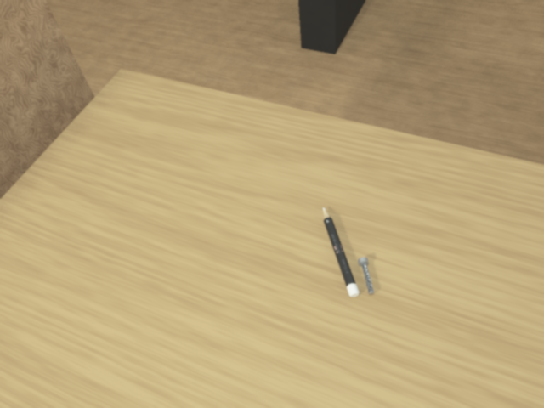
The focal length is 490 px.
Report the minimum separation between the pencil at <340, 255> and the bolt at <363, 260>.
0.8 cm
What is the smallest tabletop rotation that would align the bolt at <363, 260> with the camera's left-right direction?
83 deg
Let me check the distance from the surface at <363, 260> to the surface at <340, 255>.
2.2 cm
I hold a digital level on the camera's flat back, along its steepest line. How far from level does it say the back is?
37 deg
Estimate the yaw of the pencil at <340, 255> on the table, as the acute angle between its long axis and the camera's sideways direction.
78 deg
